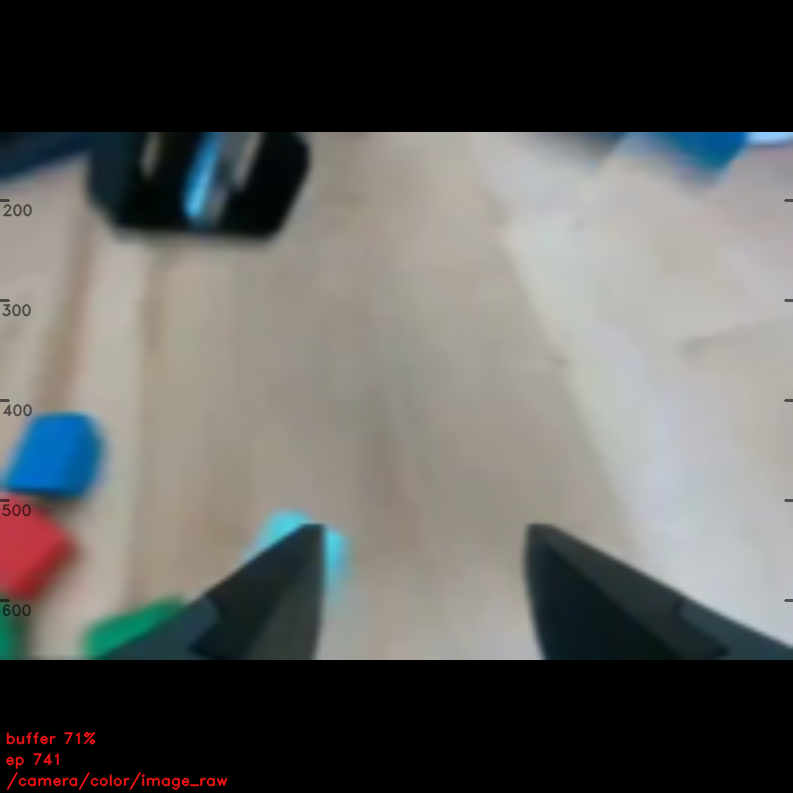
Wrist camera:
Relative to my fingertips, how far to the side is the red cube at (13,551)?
That's 154 millimeters left.
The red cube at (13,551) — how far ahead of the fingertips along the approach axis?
Around 100 millimeters to go.
